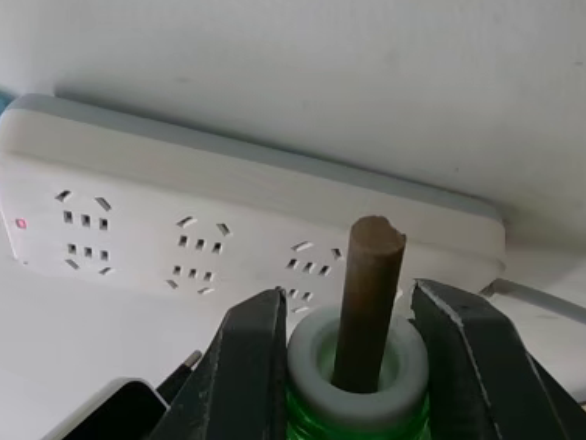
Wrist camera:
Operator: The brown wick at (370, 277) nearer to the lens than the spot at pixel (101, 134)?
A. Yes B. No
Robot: A
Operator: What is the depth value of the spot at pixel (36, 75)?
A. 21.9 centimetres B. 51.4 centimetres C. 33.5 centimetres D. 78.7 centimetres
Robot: A
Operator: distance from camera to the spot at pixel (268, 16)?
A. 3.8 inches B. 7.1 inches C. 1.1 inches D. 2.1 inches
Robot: B
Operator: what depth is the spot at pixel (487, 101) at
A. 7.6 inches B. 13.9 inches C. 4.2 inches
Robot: A
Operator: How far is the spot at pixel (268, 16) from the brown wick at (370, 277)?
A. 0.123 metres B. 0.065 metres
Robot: A
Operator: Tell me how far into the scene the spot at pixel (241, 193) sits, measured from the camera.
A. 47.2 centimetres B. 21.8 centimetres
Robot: B
